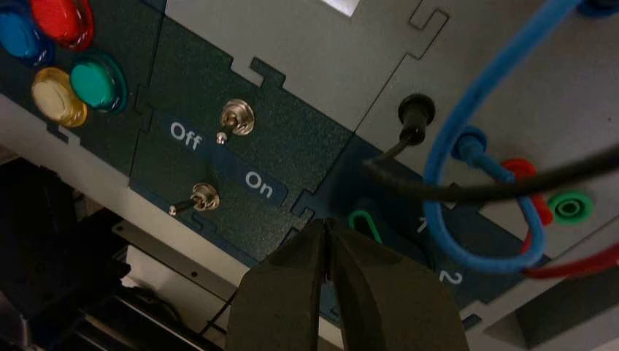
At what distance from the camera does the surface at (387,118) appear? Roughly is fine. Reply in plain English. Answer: The surface at (387,118) is at a depth of 0.13 metres.
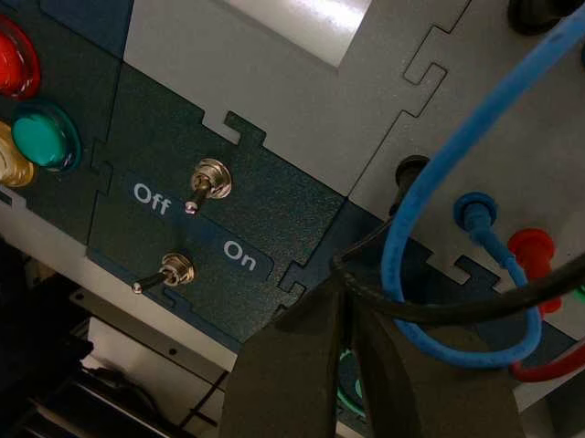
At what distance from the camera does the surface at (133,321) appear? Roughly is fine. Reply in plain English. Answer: The surface at (133,321) is at a depth of 0.53 metres.
